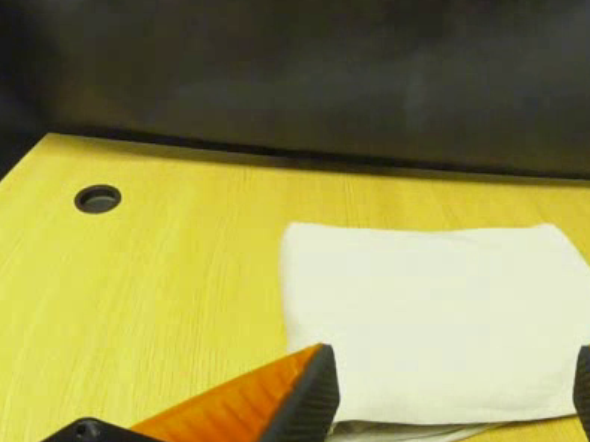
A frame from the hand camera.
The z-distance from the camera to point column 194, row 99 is 50.5 centimeters.
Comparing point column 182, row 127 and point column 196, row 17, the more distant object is point column 182, row 127.
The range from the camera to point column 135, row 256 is 44.4 centimeters.
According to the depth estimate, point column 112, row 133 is 56.9 centimeters from the camera.
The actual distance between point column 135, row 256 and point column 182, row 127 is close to 18.0 centimeters.
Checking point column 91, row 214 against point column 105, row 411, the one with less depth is point column 105, row 411.
